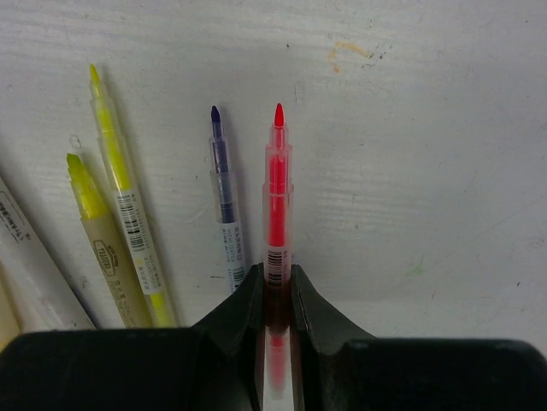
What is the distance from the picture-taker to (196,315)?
0.16 m

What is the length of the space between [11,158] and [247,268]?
106mm

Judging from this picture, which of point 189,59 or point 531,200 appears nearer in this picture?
point 189,59

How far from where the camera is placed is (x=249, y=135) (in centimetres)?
13.3

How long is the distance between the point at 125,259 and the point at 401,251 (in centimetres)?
12.3

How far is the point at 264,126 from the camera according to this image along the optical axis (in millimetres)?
132

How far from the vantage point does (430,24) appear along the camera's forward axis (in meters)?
0.12

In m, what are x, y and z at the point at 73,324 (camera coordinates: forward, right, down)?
(0.149, -0.093, 0.051)

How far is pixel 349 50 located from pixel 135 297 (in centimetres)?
13.6

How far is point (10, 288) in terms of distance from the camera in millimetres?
151

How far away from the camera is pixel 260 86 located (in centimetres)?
12.7

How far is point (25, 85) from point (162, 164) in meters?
0.06

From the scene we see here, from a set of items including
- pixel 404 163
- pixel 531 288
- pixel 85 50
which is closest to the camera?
pixel 85 50

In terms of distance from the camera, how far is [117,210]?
135 mm

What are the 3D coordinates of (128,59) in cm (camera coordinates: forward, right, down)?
(12.2, -5.6, -5.5)

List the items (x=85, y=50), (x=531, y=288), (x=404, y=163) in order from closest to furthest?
(x=85, y=50)
(x=404, y=163)
(x=531, y=288)

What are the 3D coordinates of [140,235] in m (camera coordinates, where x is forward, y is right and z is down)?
(0.139, -0.058, 0.010)

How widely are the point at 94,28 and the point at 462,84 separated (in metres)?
0.14

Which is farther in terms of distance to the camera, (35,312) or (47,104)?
(35,312)

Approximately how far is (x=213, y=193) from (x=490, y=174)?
0.12 metres

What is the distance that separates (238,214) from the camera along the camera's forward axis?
143mm

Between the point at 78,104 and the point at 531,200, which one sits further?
the point at 531,200

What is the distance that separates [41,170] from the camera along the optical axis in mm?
135
